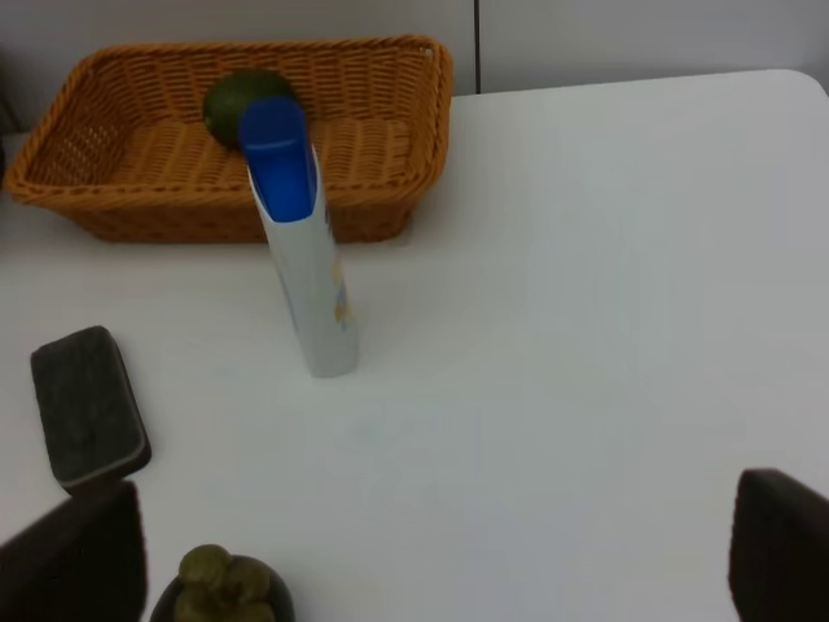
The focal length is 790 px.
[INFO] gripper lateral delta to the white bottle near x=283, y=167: 5.5 centimeters to the left.
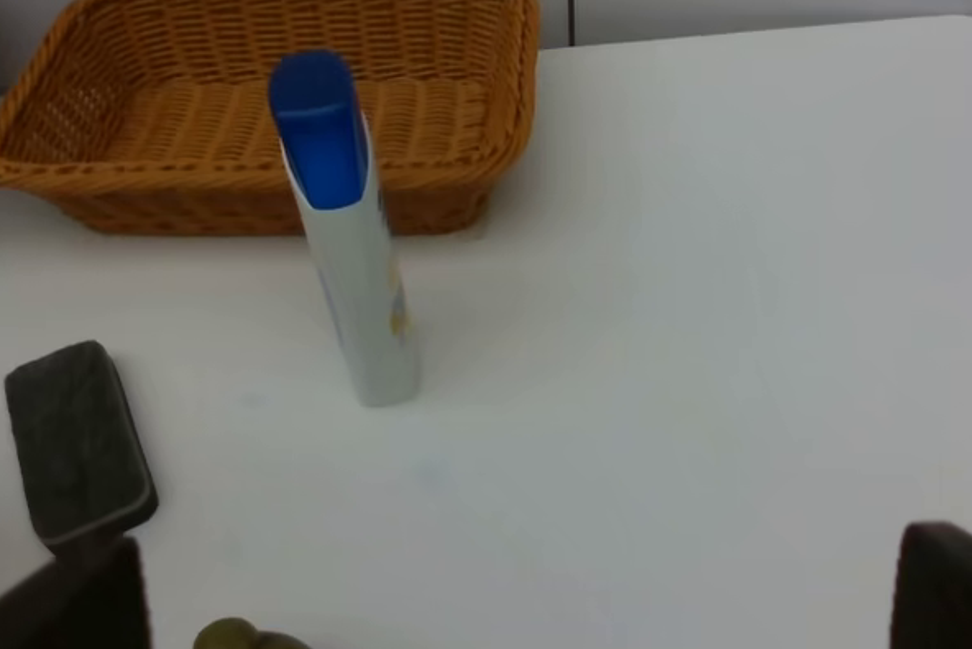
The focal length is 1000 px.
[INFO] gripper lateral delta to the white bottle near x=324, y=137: 5.5 centimeters to the left.
